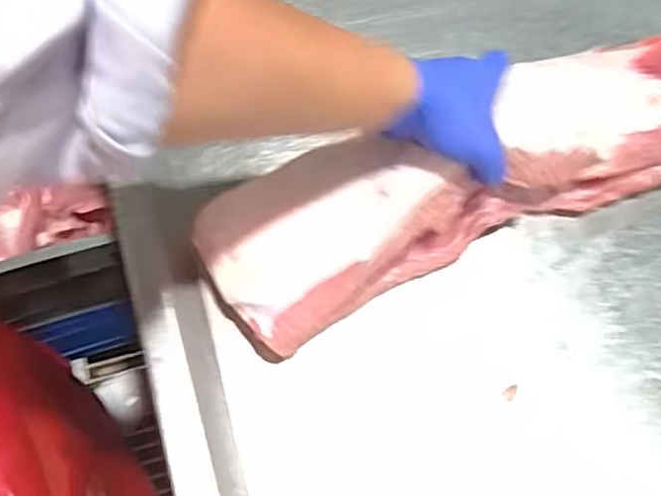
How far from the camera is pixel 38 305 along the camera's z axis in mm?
1029

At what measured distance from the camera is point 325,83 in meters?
0.379

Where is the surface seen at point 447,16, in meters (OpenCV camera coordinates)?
(0.107, -0.214, 0.619)

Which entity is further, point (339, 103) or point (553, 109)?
point (553, 109)

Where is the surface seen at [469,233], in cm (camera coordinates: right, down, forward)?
(11.2, -1.2, 53.9)

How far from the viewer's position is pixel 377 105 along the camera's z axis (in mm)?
405

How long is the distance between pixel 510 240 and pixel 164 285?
0.931 ft

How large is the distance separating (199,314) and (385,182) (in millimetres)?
180

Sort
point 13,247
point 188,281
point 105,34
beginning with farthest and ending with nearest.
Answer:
point 13,247 → point 188,281 → point 105,34

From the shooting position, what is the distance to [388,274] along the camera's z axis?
1.727 feet

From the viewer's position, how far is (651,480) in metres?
0.493

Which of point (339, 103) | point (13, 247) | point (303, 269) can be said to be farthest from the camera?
point (13, 247)

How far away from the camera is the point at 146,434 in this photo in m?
1.276

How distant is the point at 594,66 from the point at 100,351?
1.088m

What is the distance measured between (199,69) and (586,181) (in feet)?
1.180

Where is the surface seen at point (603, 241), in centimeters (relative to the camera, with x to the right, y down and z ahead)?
(23.0, -0.5, 55.9)

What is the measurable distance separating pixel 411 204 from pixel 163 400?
0.755 ft

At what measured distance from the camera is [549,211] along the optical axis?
0.564 metres

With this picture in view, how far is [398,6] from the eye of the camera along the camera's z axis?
62.5cm

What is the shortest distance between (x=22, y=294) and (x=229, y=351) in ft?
1.960

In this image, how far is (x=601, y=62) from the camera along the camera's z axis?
1.861 feet

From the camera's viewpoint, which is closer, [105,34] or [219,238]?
[105,34]
